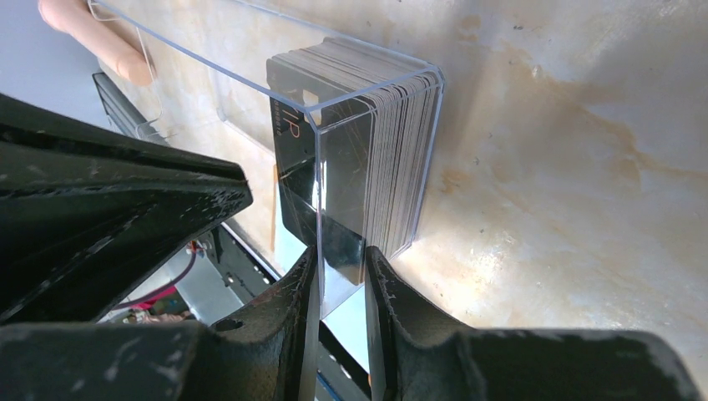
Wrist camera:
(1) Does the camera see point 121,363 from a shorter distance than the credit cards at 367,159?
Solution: yes
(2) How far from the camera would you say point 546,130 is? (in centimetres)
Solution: 11.3 centimetres
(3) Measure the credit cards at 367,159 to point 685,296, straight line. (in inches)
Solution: 4.0 inches
